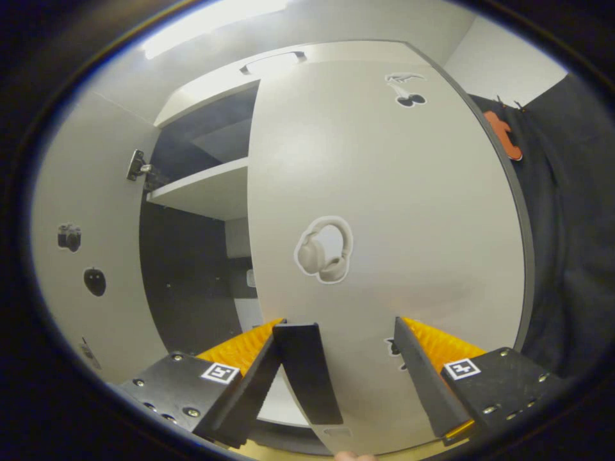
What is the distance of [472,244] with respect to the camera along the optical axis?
0.412ft

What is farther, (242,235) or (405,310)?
(242,235)

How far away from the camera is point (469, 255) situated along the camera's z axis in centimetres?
12.5

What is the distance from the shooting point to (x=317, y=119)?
0.561ft

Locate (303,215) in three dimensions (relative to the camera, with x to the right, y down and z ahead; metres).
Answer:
(-0.003, -0.013, 0.158)

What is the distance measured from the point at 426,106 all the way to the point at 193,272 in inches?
18.63

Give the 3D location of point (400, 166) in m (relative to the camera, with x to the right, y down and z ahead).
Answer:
(0.074, -0.061, 0.148)

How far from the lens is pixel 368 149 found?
0.511 feet

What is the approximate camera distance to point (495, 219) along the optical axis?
0.123 meters

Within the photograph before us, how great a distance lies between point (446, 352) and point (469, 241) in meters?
0.103

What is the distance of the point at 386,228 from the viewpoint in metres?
0.143

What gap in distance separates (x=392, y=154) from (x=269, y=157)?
0.107 m

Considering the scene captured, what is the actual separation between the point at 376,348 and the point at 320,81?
0.312 metres

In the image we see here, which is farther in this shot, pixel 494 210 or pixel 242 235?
pixel 242 235

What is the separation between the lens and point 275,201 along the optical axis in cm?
16.5

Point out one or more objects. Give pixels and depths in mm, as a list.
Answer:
- shelf [204, 189]: 285 mm

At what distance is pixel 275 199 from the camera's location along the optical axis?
0.165 metres
